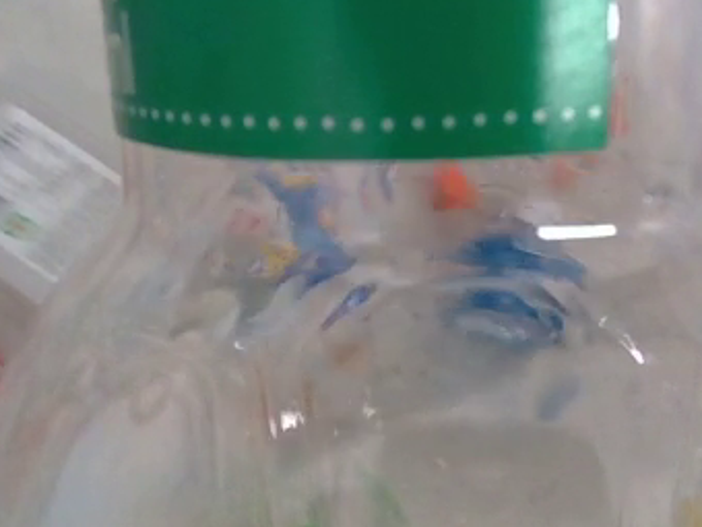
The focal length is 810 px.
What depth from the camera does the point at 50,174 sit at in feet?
1.268

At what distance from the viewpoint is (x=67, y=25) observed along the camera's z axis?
1.617 ft

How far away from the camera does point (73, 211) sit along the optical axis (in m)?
0.379

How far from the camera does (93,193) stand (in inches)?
15.15

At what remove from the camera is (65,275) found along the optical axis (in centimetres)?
36.4

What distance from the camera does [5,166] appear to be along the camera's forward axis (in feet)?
1.266
